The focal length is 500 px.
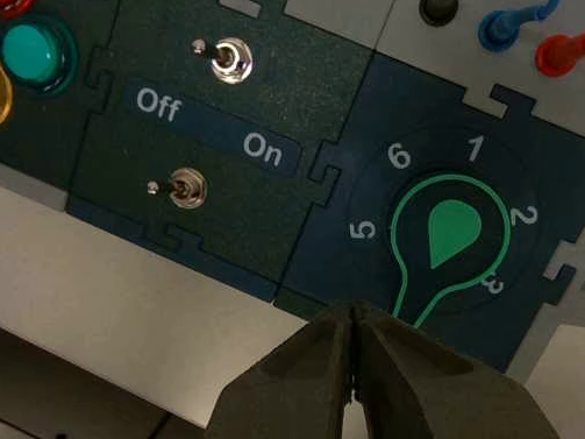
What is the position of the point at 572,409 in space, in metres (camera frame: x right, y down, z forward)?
(0.168, 0.114, 0.282)

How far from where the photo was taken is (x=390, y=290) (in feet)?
0.659

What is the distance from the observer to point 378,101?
0.188m

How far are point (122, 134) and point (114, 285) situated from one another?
146 mm

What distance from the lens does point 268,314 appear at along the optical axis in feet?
1.012

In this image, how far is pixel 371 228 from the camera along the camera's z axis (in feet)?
0.648

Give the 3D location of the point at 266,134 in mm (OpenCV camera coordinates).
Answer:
(-10, -34, 199)

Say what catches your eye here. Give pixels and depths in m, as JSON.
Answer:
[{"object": "knob", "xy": [447, 235], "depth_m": 0.172}]

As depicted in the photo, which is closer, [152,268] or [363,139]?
[363,139]

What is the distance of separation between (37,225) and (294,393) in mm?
295

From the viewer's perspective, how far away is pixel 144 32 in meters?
0.201

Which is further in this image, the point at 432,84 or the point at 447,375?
the point at 432,84

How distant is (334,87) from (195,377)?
0.728 feet

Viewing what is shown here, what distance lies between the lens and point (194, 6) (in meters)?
0.195

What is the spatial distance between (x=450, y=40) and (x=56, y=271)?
0.917 feet

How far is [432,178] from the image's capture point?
0.170m

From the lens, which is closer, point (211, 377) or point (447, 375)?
point (447, 375)

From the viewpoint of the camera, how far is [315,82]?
192 millimetres
